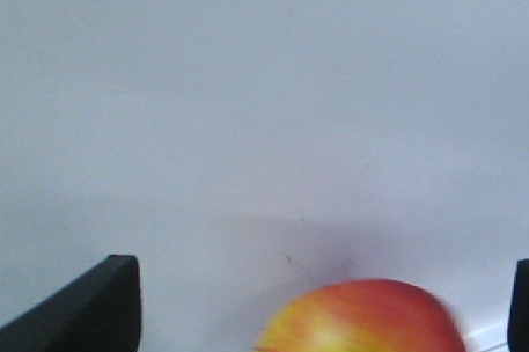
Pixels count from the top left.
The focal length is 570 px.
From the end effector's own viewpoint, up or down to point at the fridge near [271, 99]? Up.
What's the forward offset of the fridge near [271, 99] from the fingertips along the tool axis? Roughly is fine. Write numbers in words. Three inches.
